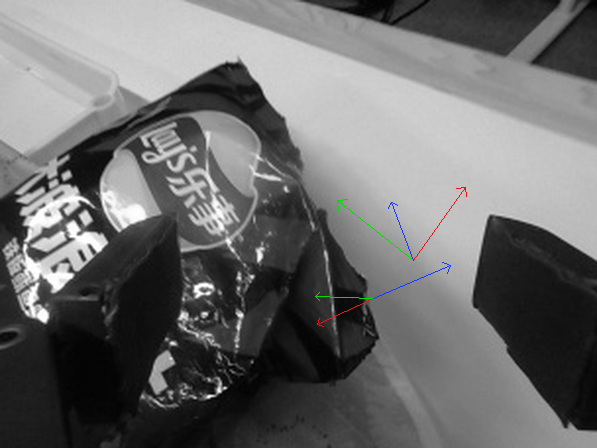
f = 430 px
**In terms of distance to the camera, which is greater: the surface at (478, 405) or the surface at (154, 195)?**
the surface at (478, 405)

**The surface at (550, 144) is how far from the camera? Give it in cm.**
25.3 cm

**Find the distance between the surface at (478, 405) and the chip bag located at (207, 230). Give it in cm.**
13.3 cm

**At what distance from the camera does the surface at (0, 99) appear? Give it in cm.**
35.5 cm

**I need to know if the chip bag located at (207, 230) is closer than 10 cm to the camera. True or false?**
false

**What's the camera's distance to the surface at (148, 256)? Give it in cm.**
7.7 cm

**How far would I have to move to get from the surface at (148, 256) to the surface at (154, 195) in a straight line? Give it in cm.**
6.6 cm

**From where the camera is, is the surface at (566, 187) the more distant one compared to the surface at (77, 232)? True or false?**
true

